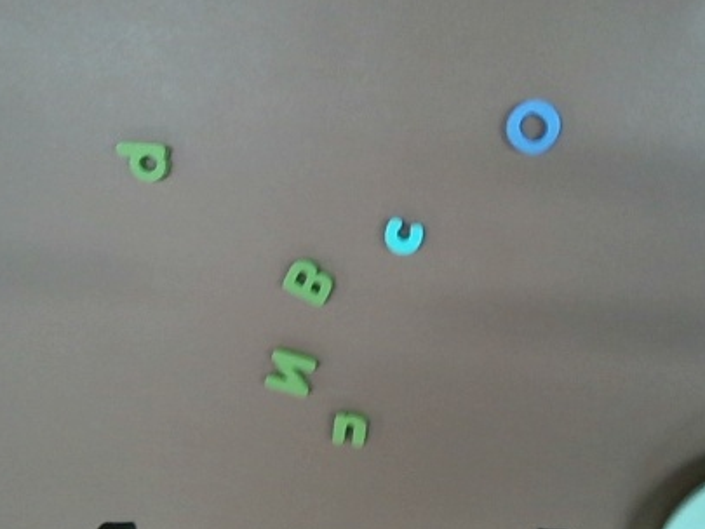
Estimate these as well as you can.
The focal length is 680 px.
The segment joining the surface at (44, 206) and the surface at (295, 317) has a length of 19 cm.
The surface at (307, 216) and the surface at (566, 164) sit about 17 cm from each other.
The camera is separated from the surface at (307, 216) by 46 cm.
